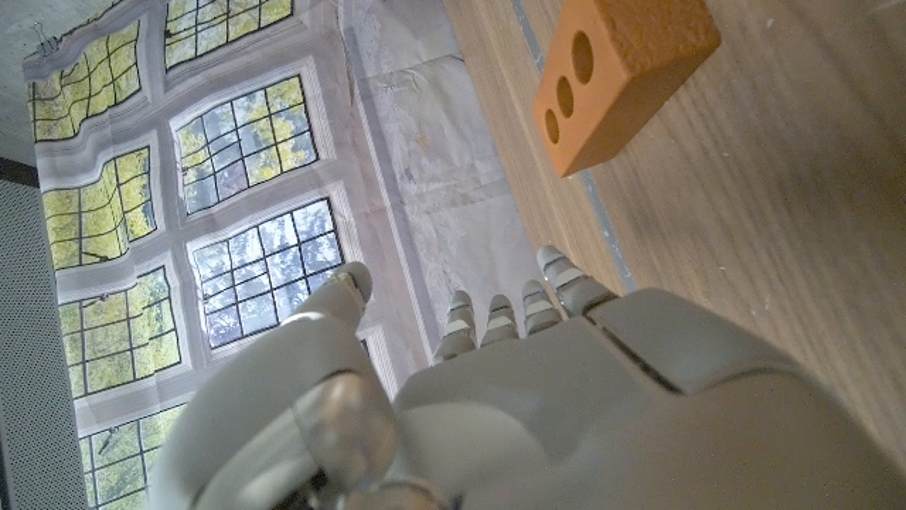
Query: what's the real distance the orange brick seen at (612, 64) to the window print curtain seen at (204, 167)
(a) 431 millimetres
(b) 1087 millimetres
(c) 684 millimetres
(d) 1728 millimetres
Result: (c) 684 millimetres
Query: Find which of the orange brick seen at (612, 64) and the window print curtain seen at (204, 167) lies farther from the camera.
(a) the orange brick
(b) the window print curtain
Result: (b) the window print curtain
